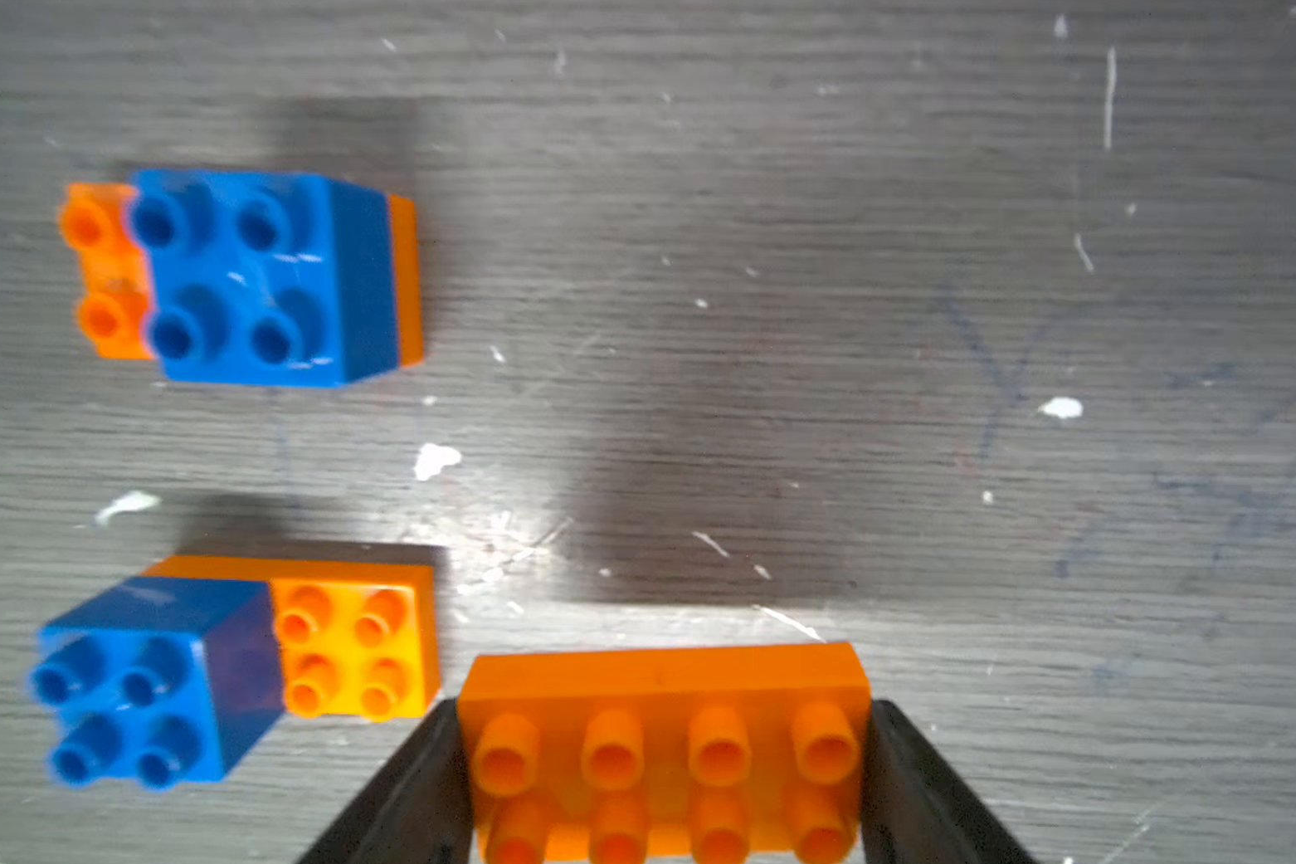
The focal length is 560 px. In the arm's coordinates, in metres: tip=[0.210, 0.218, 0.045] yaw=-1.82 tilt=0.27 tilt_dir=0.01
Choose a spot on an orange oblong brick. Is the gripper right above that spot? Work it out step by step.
Orange oblong brick: pixel (111, 312)
Going straight down, the gripper lands at: (685, 724)
Error right in the image ≈ -0.114 m
Error up in the image ≈ 0.064 m
Image right, in the arm's axes = (cos(yaw), sin(yaw)) = (cos(-1.82), sin(-1.82)) = (-0.247, -0.969)
Image up, in the arm's axes = (-sin(yaw), cos(yaw)) = (0.969, -0.247)
Move = error right × image right + error up × image up = -0.114 × (-0.247, -0.969) + 0.064 × (0.969, -0.247) = (0.090, 0.095) m
Target = tip + move = (0.210, 0.218) + (0.090, 0.095) = (0.300, 0.313) m
Distance to move = √(0.090² + 0.095²) = 0.131 m
Lined up (within 0.02 m)? 0.131 ≥ 0.02, so no
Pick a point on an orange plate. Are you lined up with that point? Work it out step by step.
Orange plate: pixel (636, 754)
Going straight down, the gripper lands at: (685, 724)
Error right in the image ≈ -0.005 m
Error up in the image ≈ 0.008 m (as if seen from straight overhead; perspective puts the point's pixel below the landing spot)
Image right, in the arm's axes = (cos(yaw), sin(yaw)) = (cos(-1.82), sin(-1.82)) = (-0.247, -0.969)
Image up, in the arm's axes = (-sin(yaw), cos(yaw)) = (0.969, -0.247)
Move = error right × image right + error up × image up = -0.005 × (-0.247, -0.969) + 0.008 × (0.969, -0.247) = (0.009, 0.003) m
Target = tip + move = (0.210, 0.218) + (0.009, 0.003) = (0.219, 0.221) m
Distance to move = √(0.009² + 0.003²) = 0.009 m
Lined up (within 0.02 m)? 0.009 < 0.02, so yes
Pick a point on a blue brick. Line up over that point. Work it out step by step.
Blue brick: pixel (155, 679)
Going straight down, the gripper lands at: (685, 724)
Error right in the image ≈ -0.098 m
Error up in the image ≈ 0.002 m
Image right, in the arm's axes = (cos(yaw), sin(yaw)) = (cos(-1.82), sin(-1.82)) = (-0.247, -0.969)
Image up, in the arm's axes = (-sin(yaw), cos(yaw)) = (0.969, -0.247)
Move = error right × image right + error up × image up = -0.098 × (-0.247, -0.969) + 0.002 × (0.969, -0.247) = (0.026, 0.094) m
Target = tip + move = (0.210, 0.218) + (0.026, 0.094) = (0.236, 0.312) m
Distance to move = √(0.026² + 0.094²) = 0.098 m
Lined up to begin with (within 0.02 m)? 0.098 ≥ 0.02, so no
